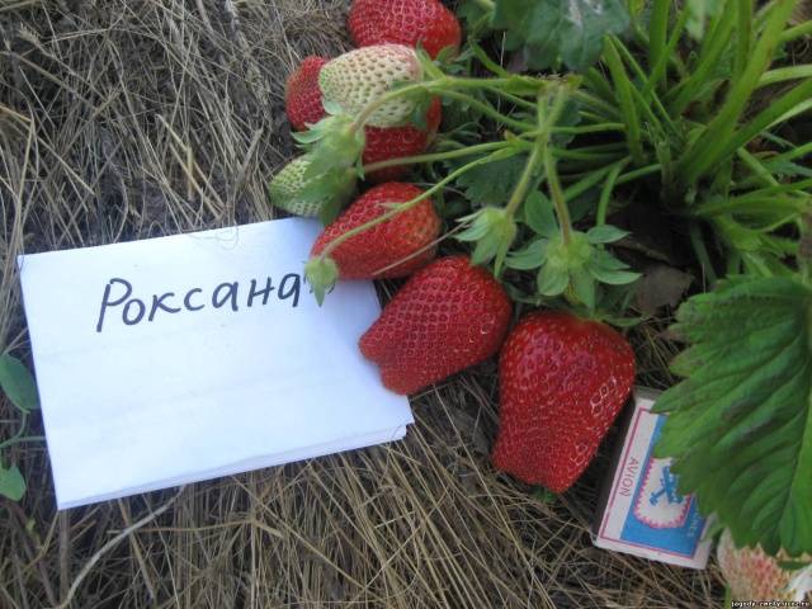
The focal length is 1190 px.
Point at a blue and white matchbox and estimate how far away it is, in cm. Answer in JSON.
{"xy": [650, 499], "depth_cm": 37.8}
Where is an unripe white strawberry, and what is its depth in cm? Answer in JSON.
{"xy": [372, 81], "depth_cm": 34.7}
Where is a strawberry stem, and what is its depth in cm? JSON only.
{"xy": [409, 203], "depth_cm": 33.7}
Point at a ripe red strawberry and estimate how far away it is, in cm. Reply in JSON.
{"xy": [558, 396], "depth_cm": 35.6}
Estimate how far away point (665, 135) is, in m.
0.37
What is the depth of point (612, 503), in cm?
37.7
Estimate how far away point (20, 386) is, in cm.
35.7
